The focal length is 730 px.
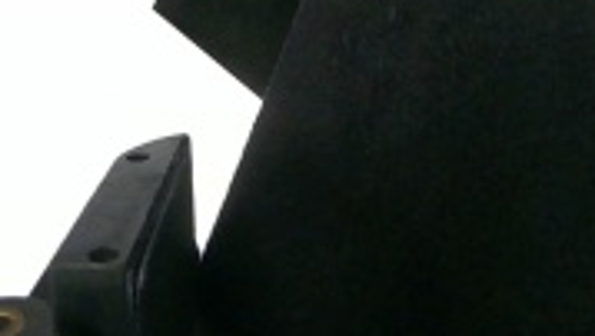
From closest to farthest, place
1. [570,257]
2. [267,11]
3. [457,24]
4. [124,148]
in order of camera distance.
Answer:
[570,257] < [457,24] < [267,11] < [124,148]

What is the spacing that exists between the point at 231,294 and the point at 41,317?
0.095ft

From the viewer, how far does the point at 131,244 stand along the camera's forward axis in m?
0.07

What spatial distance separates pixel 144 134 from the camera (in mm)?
201

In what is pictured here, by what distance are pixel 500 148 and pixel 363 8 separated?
37mm

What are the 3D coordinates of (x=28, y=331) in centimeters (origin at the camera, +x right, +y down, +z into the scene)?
(-2.5, 1.5, 6.7)

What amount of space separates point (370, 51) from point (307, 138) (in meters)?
0.01

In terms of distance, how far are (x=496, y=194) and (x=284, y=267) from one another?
27mm

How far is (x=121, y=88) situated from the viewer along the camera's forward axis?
0.21 meters

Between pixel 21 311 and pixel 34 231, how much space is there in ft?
0.55

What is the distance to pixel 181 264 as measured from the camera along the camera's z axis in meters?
0.09

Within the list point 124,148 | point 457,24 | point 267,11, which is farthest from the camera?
point 124,148

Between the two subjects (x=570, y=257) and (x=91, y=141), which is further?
(x=91, y=141)

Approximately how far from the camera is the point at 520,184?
0.07 meters

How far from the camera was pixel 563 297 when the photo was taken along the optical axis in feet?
0.21

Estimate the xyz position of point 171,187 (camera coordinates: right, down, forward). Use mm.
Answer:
(-16, 2, 90)

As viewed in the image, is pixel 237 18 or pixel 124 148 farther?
pixel 124 148

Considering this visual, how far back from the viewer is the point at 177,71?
7.68 inches

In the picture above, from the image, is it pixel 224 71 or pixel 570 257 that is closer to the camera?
pixel 570 257

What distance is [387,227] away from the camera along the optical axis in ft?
0.26

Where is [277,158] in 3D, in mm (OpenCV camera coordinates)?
(-3, -1, 98)

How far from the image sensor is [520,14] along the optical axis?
0.271ft
